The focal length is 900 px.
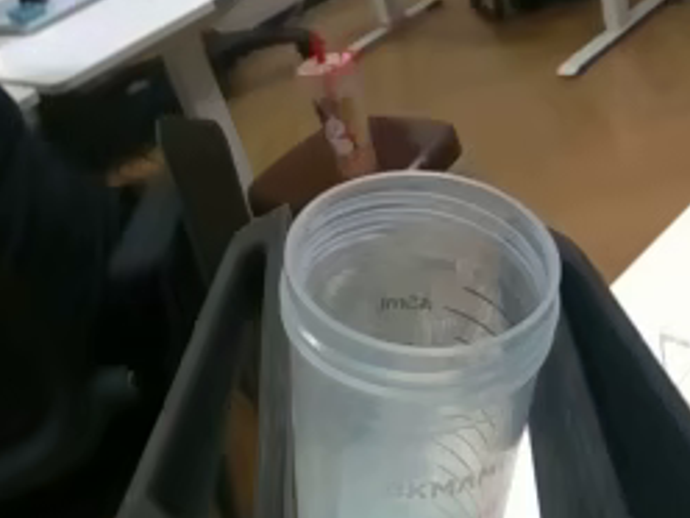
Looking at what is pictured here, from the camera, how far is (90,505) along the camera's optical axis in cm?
97.4

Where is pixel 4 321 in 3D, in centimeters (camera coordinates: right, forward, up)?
(-30.9, 80.7, -5.7)

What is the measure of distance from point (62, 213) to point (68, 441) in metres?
0.235

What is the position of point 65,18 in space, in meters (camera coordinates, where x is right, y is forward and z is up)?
(-0.543, 1.743, 0.467)

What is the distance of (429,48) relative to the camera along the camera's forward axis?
3042mm

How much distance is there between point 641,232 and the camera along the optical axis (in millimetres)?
1833

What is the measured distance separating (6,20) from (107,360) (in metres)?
1.146

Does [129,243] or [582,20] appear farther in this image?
[582,20]

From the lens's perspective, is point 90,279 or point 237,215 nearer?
point 90,279

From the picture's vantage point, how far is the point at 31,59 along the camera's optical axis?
1.539 metres

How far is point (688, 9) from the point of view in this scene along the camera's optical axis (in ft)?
8.903

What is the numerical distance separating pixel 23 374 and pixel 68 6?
1.122 meters

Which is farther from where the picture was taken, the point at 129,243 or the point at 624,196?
the point at 624,196

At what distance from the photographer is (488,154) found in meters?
2.303

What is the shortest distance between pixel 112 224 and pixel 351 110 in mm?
481

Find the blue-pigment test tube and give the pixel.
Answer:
(410,441)

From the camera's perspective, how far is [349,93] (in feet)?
4.254

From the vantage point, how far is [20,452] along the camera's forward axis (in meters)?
0.912
